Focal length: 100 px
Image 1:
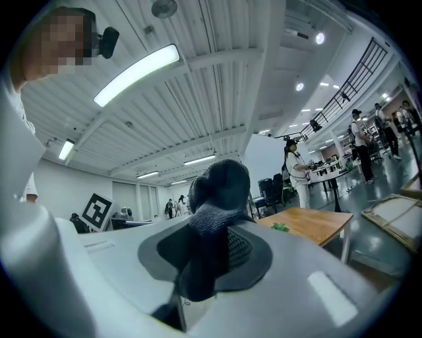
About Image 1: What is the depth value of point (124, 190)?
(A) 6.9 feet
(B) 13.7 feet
(B)
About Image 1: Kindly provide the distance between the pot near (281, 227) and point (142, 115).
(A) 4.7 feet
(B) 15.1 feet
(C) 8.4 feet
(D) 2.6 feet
(C)
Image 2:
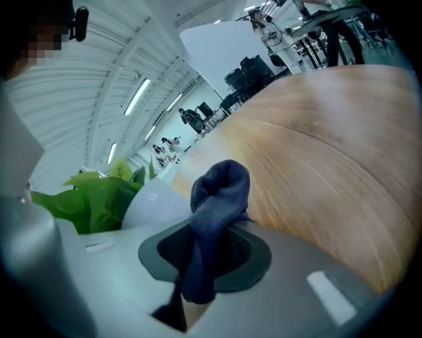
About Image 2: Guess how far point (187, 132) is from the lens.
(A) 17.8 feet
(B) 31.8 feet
(A)
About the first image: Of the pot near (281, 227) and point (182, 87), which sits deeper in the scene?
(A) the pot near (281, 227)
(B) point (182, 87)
(B)
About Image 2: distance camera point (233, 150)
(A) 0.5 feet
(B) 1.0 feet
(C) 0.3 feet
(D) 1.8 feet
(B)
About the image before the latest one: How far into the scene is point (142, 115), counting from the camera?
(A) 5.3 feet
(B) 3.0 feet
(A)
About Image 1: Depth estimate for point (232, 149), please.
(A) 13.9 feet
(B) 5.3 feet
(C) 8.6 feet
(A)
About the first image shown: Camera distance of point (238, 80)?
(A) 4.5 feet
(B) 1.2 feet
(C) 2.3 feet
(A)
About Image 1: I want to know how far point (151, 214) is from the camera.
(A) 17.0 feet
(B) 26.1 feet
(A)
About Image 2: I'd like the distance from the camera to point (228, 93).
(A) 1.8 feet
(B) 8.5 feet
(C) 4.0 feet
(B)
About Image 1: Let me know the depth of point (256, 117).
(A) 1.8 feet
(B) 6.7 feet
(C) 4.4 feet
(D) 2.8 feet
(B)
